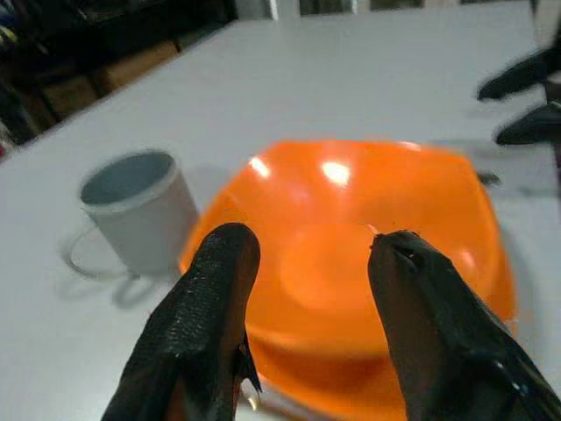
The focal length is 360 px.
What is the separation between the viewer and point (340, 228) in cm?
28.3

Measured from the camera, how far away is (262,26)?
89.6cm

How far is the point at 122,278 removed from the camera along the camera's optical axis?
297mm

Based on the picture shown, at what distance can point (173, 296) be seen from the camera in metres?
0.067

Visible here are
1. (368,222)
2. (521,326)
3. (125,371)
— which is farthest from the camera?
(368,222)

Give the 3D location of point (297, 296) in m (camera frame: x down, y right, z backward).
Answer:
(0.059, 0.009, -0.246)

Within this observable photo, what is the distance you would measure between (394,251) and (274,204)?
0.690 ft

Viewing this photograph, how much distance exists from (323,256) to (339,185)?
2.41 inches

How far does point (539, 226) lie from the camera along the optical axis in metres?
0.261

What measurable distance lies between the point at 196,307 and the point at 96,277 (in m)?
0.279

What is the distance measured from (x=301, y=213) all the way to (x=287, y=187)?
0.079ft

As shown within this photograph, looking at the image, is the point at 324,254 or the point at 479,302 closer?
the point at 479,302

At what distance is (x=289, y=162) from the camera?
0.297 metres

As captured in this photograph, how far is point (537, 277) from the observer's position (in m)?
0.231

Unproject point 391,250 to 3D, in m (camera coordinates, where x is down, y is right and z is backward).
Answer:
(0.009, 0.025, -0.085)

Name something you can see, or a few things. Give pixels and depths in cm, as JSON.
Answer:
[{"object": "bowl", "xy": [368, 228], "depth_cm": 27.7}]

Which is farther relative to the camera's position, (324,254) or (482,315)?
(324,254)

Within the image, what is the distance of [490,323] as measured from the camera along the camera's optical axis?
65 millimetres
